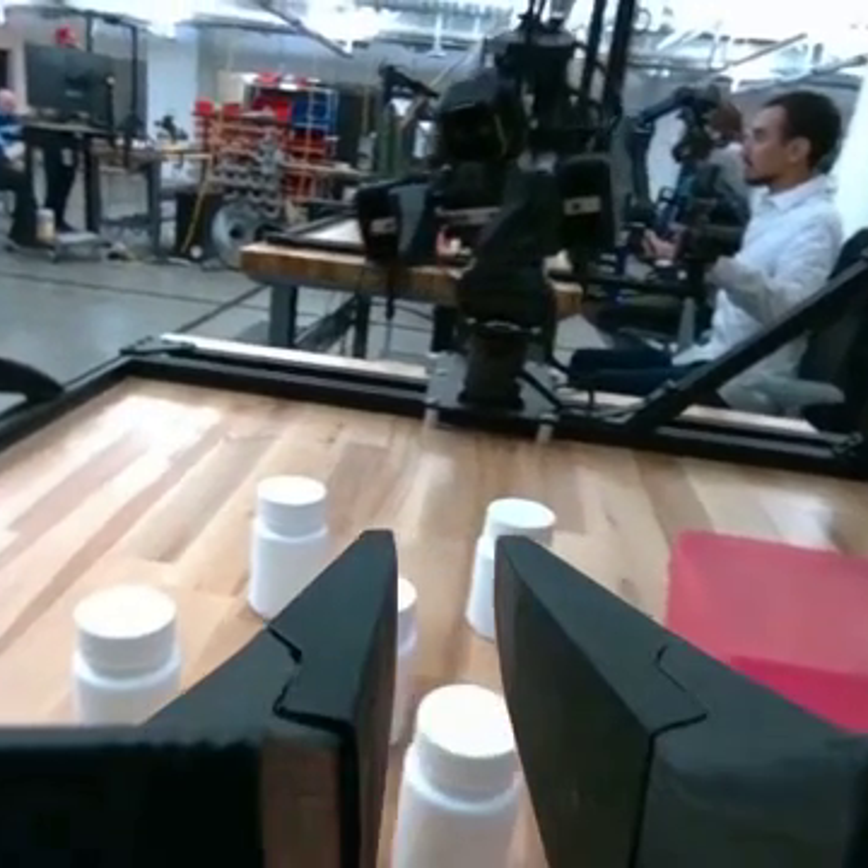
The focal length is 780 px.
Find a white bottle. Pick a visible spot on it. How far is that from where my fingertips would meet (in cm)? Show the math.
Where the fingertips would meet: pixel (456, 576), depth ~ 11.0 cm
White bottle: pixel (124, 618), depth ~ 28.8 cm
Ahead = object depth - fingertip depth = 28.8 - 11.0 = 17.8 cm
Right of the fingertips ~ -10.6 cm
Down from the fingertips ~ 4.7 cm
Distance = sqrt(ahead**2 + right**2 + down**2) = sqrt(17.8**2 + (-10.6)**2 + 4.7**2) = 21.2 cm
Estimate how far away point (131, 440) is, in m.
0.638
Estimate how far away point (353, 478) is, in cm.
61.1
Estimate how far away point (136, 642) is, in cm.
28.1
